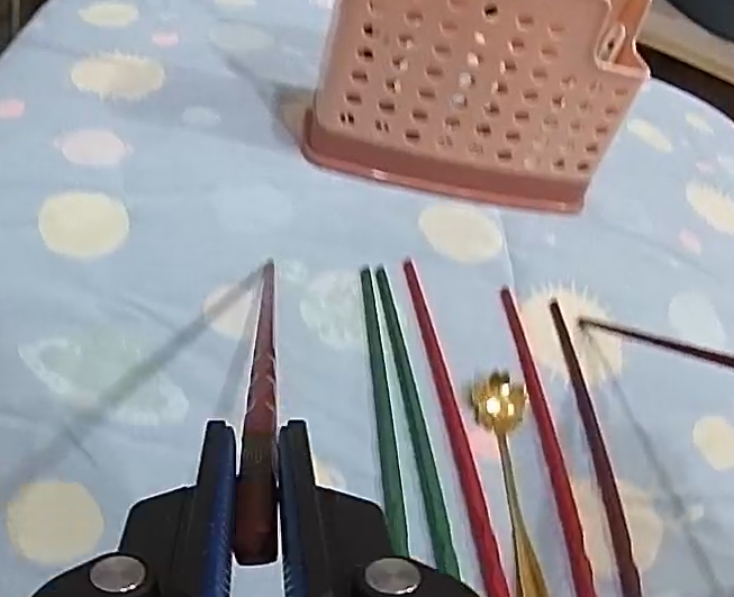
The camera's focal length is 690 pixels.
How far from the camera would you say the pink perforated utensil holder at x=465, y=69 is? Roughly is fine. 35 cm
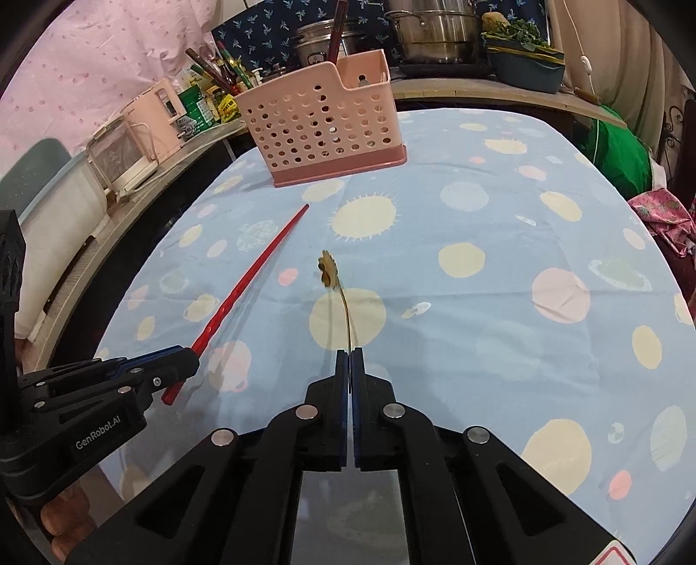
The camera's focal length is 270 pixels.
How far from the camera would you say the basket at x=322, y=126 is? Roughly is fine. 27 cm
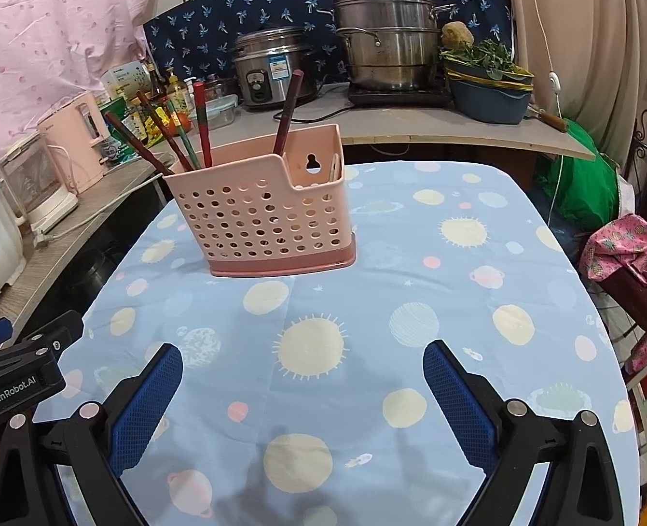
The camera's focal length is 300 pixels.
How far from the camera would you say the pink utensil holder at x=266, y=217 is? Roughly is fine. 30 cm
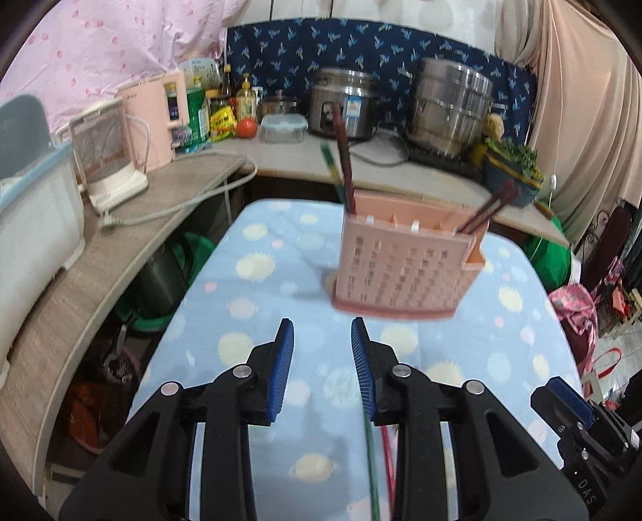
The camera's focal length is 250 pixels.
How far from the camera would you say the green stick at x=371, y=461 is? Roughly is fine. 18 cm
